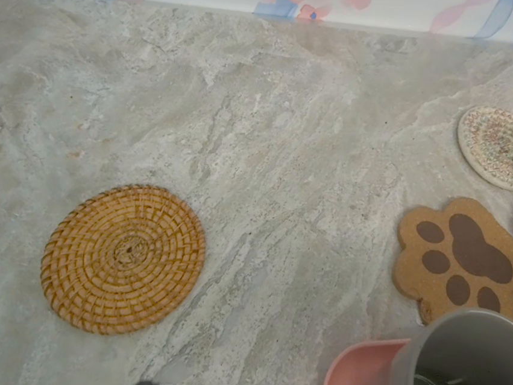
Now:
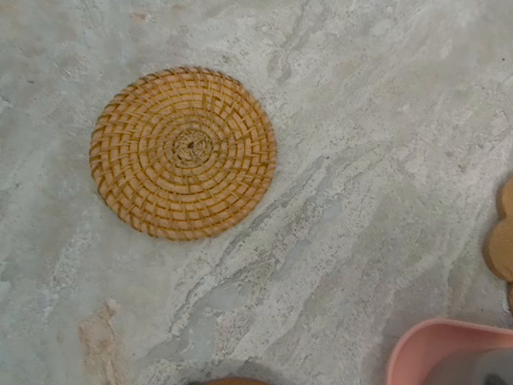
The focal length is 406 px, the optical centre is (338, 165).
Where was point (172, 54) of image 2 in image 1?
[106, 179]
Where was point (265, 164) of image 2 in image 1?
[196, 251]
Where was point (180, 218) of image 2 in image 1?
[126, 313]
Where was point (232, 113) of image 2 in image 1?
[163, 215]
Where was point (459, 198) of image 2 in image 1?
[366, 241]
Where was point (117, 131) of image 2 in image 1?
[63, 253]
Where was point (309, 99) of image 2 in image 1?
[228, 190]
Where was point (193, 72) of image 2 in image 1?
[125, 189]
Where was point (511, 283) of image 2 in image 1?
[419, 300]
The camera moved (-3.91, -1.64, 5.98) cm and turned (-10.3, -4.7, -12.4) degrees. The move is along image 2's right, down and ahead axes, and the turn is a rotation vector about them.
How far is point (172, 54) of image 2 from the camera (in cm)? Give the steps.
In image 1: (106, 179)
Lens distortion: small, but non-square pixels can throw off triangulation
Depth by eye ≈ 27.0 cm
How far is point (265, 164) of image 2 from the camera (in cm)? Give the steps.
In image 1: (196, 251)
Lens distortion: small, but non-square pixels can throw off triangulation
Depth by eye ≈ 25.2 cm
